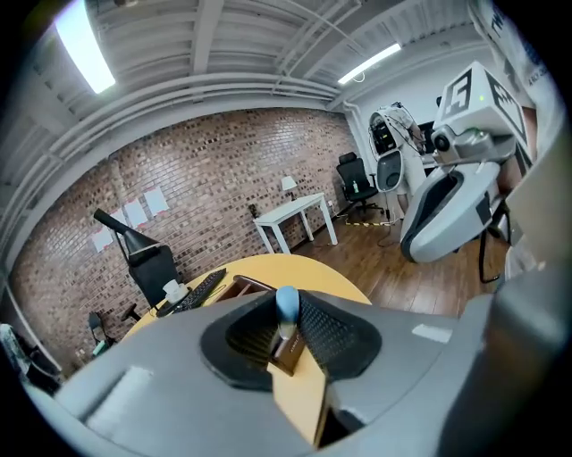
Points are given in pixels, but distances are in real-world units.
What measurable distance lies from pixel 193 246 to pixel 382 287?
6.685ft

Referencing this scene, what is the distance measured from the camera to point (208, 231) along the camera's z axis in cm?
154.9

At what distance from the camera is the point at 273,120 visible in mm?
1936

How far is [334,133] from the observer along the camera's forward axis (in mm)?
2777

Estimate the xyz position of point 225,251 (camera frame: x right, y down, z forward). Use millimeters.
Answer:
(-791, 322, 1662)

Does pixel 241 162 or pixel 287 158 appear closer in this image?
pixel 241 162

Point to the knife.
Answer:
[287, 307]

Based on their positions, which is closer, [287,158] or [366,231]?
[366,231]

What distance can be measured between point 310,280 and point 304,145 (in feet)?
8.480

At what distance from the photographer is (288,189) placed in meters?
2.123

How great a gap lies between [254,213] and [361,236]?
1537 millimetres

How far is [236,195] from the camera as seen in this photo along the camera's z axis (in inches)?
67.38

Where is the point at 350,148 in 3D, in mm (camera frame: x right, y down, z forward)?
(1753, -2125, 3138)

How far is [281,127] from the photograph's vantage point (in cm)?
202.6

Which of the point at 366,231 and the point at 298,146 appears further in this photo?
the point at 298,146

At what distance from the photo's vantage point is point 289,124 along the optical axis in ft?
6.899

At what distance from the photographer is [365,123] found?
2842mm

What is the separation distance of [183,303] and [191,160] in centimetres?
168.5
